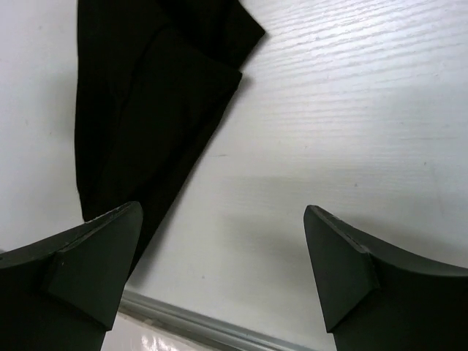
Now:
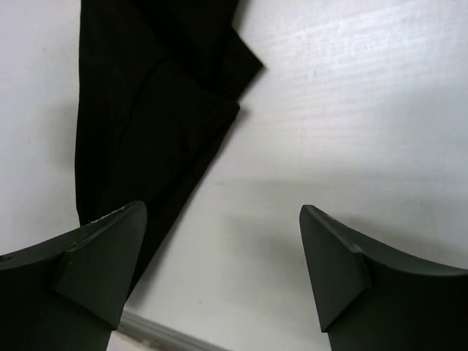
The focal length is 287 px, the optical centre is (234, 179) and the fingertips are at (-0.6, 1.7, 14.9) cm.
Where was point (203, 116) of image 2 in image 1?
[205, 85]
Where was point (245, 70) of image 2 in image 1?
[247, 37]
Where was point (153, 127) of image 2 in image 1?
[154, 99]
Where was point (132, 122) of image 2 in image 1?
[133, 94]
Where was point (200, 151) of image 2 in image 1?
[202, 122]
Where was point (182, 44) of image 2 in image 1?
[182, 12]
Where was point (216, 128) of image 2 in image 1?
[218, 97]
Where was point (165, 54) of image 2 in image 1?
[166, 22]
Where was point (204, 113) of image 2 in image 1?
[206, 82]
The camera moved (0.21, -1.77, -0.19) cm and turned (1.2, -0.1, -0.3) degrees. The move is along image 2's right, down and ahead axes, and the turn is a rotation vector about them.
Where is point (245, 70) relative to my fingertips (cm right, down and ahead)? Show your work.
Match in image 1: (247, 37)
Lens distortion: small
Corrected for the turn = (247, 37) rotated by (-1.2, 0.1, 0.3) degrees = (248, 44)
Shift in y = 44 - 70 = -26 px
Pixels from centre = 44 - 179 = -135 px
Depth = (focal length × move down - pixels from centre × move ahead) / shift = (287 × (-1.77) - (-135) × (-0.19)) / (-26) = (-507.99 - 25.65) / (-26) = -533.64 / (-26) = 20.5 cm
Right of the camera = (x - centre x) × depth / focal length = (245 - 234) × 20.5 / 287 = 0.8 cm
Down from the camera = (y - centre y) × depth / focal length = (70 - 179) × 20.5 / 287 = -7.8 cm
From the fingertips = (right, down, depth) - fingertips = (0.8, -7.8, 20.5) - (-0.6, 1.7, 14.9) = (1.4, -9.5, 5.6) cm
Between the fingers? no
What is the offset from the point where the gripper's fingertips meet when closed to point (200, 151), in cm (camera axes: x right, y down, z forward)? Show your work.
Match in image 1: (202, 122)
Lens distortion: small
Corrected for the turn = (202, 122) rotated by (-1.2, 0.1, 0.3) degrees = (203, 128)
Shift in y = 128 - 151 = -23 px
Pixels from centre = 128 - 179 = -51 px
Depth = (focal length × move down - pixels from centre × move ahead) / shift = (287 × (-1.77) - (-51) × (-0.19)) / (-23) = (-507.99 - 9.69) / (-23) = -517.68 / (-23) = 22.5 cm
Right of the camera = (x - centre x) × depth / focal length = (200 - 234) × 22.5 / 287 = -2.7 cm
Down from the camera = (y - centre y) × depth / focal length = (151 - 179) × 22.5 / 287 = -2.2 cm
From the fingertips = (right, down, depth) - fingertips = (-2.7, -2.2, 22.5) - (-0.6, 1.7, 14.9) = (-2.1, -3.9, 7.6) cm
Between the fingers? no
